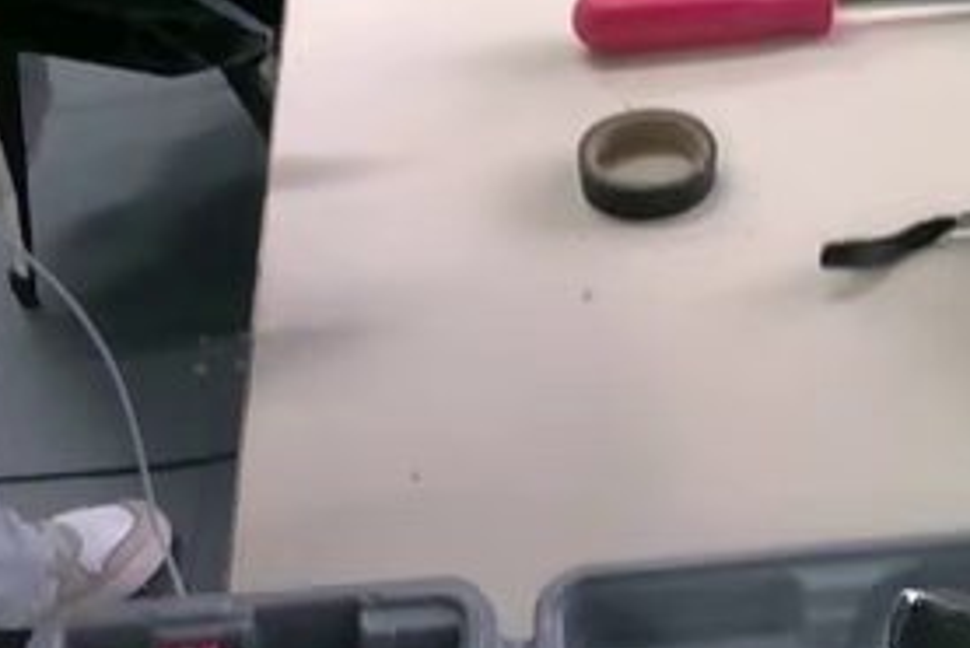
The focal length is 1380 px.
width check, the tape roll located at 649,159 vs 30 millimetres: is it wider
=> yep
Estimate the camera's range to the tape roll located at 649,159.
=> 451 millimetres
